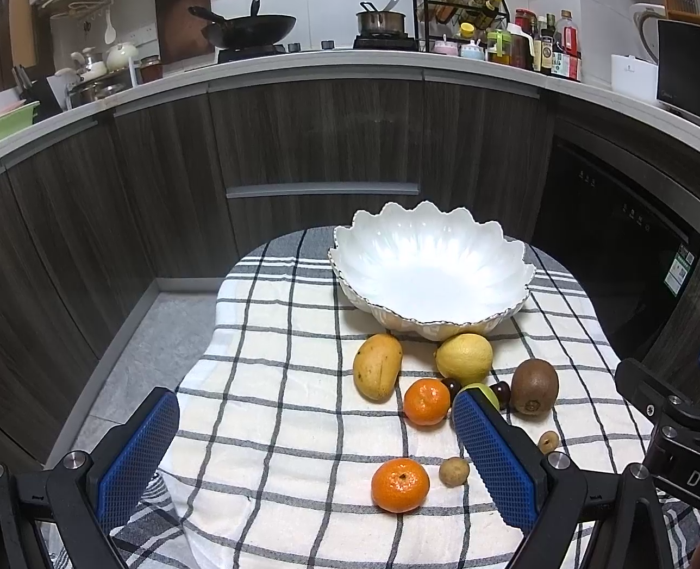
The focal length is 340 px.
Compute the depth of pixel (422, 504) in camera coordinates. Depth: 23.6cm.
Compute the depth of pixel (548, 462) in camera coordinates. Depth: 6.6cm.
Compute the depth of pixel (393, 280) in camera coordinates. Depth: 48.3cm.
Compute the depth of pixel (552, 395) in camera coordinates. Depth: 27.8cm.
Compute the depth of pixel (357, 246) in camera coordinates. Depth: 49.7cm.
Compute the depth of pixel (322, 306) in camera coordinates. Depth: 44.8cm.
